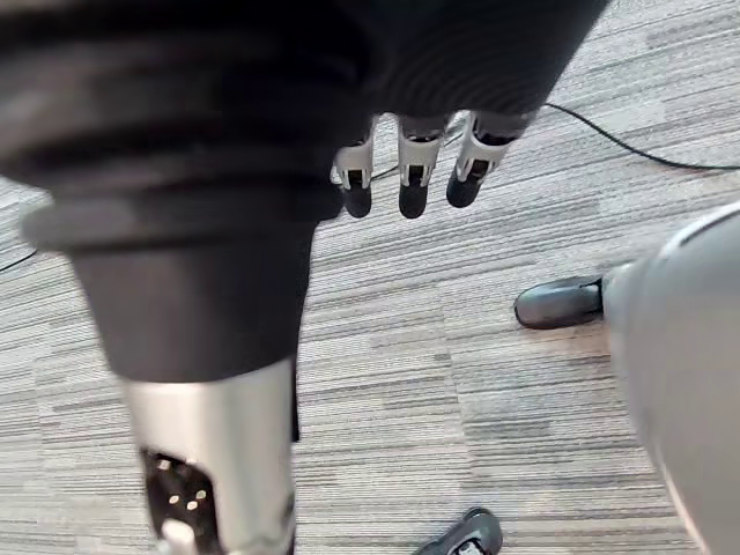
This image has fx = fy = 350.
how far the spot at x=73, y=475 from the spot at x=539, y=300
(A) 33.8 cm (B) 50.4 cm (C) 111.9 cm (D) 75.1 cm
(C) 111.9 cm
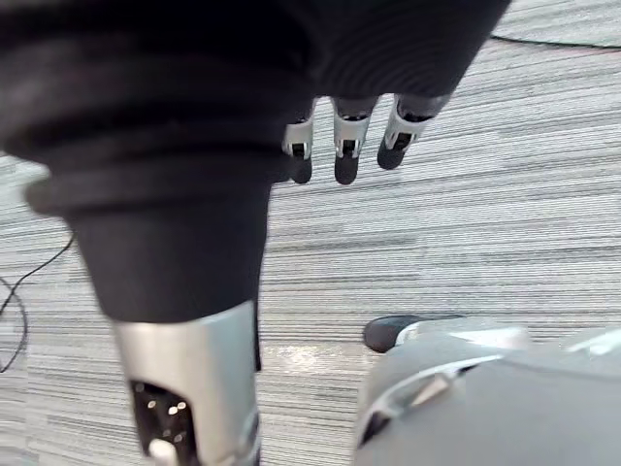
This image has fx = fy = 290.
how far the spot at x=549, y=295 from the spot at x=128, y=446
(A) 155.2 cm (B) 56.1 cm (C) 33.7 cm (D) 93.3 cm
(D) 93.3 cm
